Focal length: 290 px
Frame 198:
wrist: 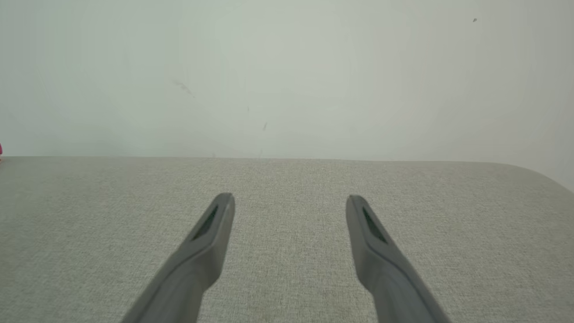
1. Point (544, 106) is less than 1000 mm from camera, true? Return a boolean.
True
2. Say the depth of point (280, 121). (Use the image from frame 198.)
612 mm
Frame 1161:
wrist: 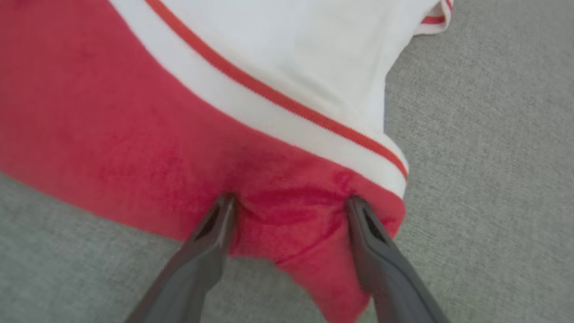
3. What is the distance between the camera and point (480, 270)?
117 mm
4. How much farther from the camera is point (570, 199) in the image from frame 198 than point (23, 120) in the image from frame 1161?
237 mm
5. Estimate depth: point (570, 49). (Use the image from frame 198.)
507 mm
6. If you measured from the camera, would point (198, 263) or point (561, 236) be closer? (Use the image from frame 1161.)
Point (198, 263)
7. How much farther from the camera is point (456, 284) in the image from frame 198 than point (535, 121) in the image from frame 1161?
72 mm
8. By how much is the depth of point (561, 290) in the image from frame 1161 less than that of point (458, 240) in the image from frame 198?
140 mm
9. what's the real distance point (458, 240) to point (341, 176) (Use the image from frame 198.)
159 mm
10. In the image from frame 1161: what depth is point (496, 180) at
130 mm
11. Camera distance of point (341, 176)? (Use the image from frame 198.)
380 mm
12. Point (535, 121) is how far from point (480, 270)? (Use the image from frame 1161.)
87 mm
